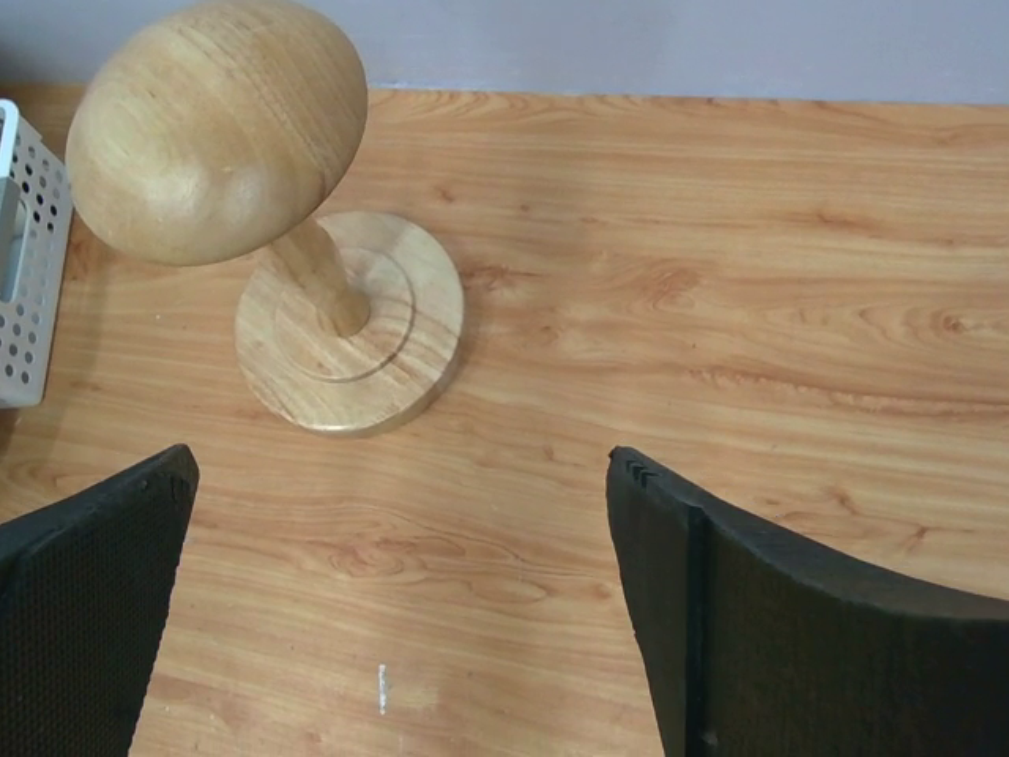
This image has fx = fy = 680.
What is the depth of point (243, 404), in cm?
45.5
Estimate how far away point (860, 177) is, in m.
0.423
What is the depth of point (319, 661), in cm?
39.4
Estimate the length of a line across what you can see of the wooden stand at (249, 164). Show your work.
Actual size ~ 23.9 cm
Edge pixels: (128, 43), (452, 367)
Apparent size = sqrt((452 - 128)**2 + (367 - 43)**2) = 458 px
